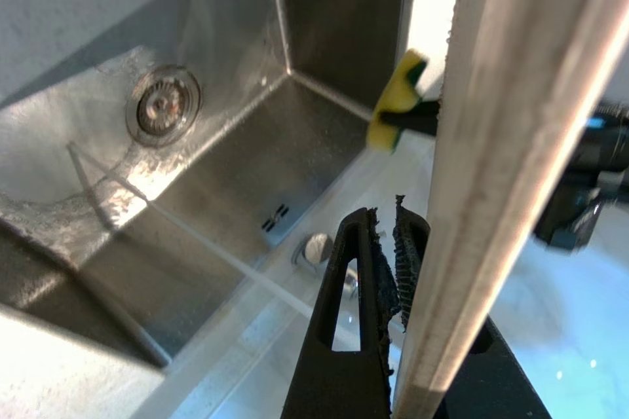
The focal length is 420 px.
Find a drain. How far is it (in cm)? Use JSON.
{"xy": [162, 105], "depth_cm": 54.8}
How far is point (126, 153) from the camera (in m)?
0.542
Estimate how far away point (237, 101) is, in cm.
67.1
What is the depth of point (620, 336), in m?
0.729
